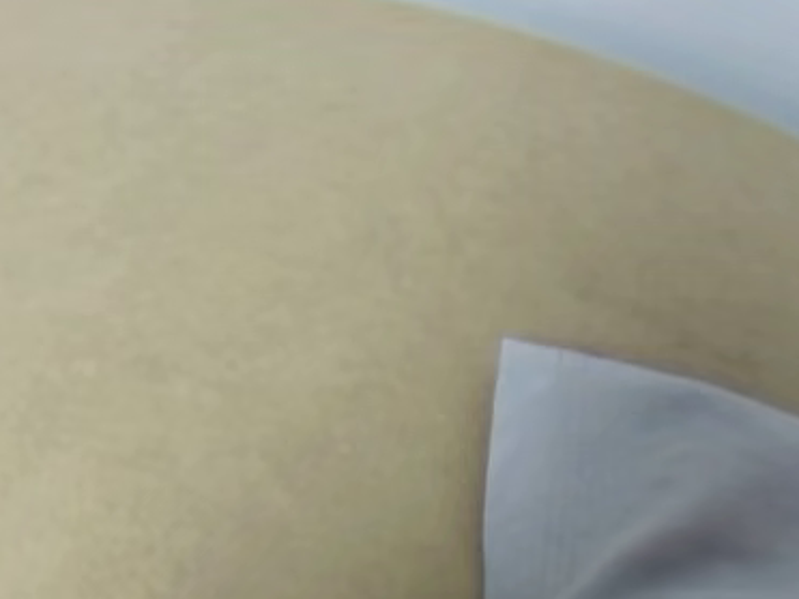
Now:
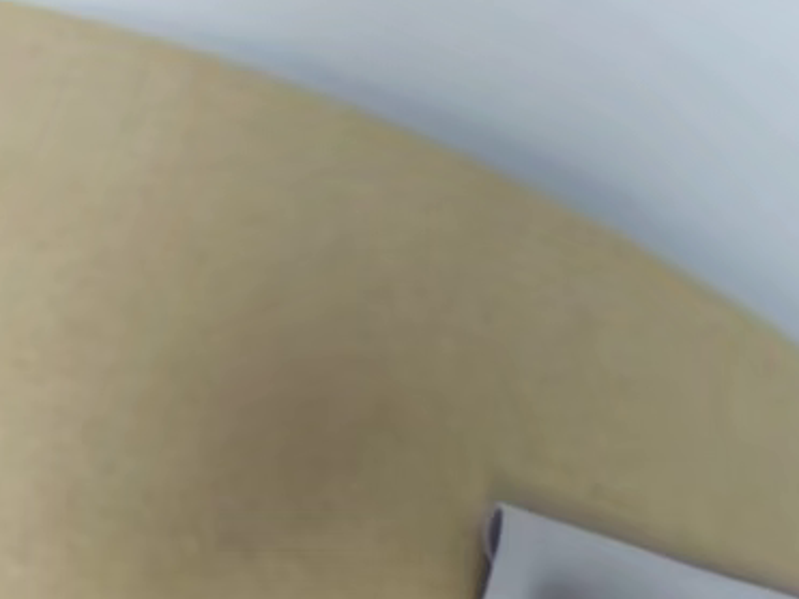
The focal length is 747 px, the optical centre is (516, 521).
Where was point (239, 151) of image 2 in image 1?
[248, 35]
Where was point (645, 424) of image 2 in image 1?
[759, 277]
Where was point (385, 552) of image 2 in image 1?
[349, 380]
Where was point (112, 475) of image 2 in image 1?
[35, 300]
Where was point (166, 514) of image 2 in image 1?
[81, 334]
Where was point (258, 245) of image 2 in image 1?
[251, 101]
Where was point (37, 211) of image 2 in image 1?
[30, 100]
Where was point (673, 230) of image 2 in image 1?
[790, 104]
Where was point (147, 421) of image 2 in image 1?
[86, 251]
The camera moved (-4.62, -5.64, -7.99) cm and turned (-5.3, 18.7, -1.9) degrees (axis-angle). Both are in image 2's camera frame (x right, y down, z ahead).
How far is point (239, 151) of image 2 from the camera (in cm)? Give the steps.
Same point in image 1: (248, 35)
Lens distortion: too large to triangulate
Depth: about 22.9 cm
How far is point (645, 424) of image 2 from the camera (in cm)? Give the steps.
Same point in image 1: (759, 277)
Lens distortion: too large to triangulate
Depth: about 30.4 cm
